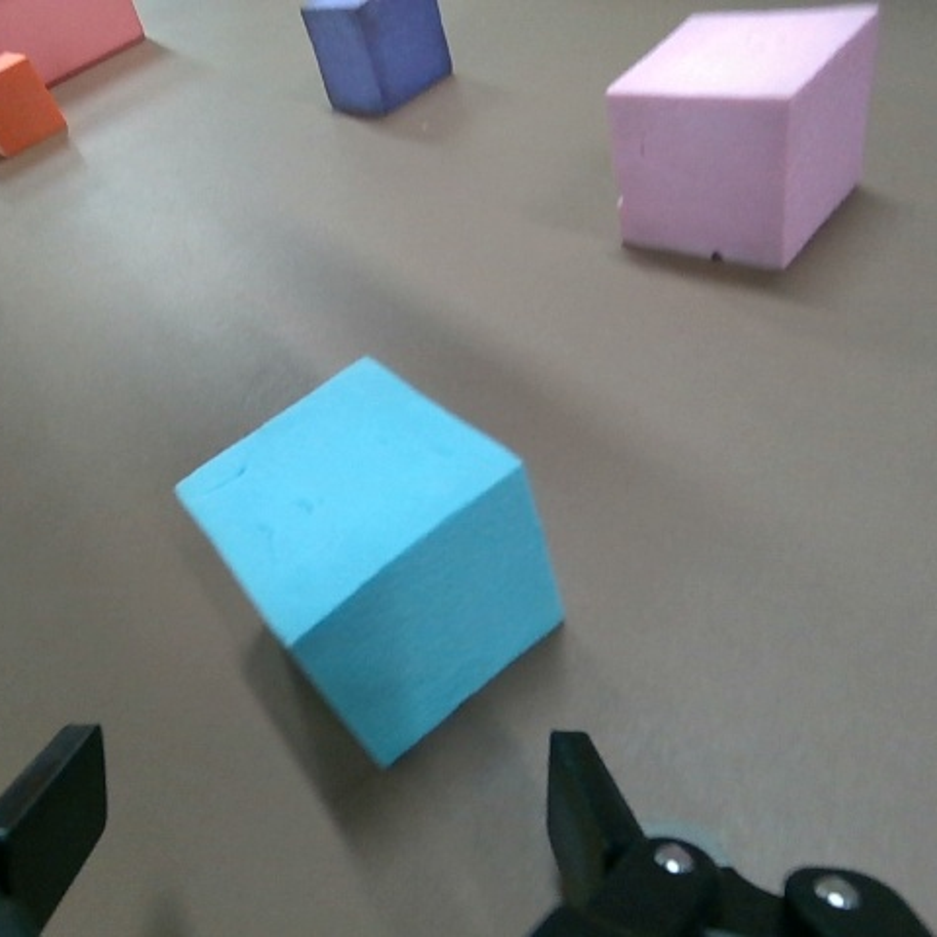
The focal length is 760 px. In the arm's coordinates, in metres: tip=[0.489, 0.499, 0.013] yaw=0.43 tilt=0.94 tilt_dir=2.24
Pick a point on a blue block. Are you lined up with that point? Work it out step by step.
Blue block: pixel (381, 49)
Going straight down, the gripper lands at: (373, 793)
Error right in the picture ≈ 0.019 m
Error up in the picture ≈ 0.428 m
Picture right, in the arm's axes = (cos(yaw), sin(yaw)) = (cos(0.43), sin(0.43)) = (0.909, 0.417)
Picture up, in the arm's axes = (-sin(yaw), cos(yaw)) = (-0.417, 0.909)
Move = error right × picture right + error up × picture up = 0.019 × (0.909, 0.417) + 0.428 × (-0.417, 0.909) = (-0.161, 0.397) m
Target = tip + move = (0.489, 0.499) + (-0.161, 0.397) = (0.328, 0.896) m
Distance to move = √((-0.161)² + 0.397²) = 0.428 m
Lined up (within 0.02 m)? 0.428 ≥ 0.02, so no
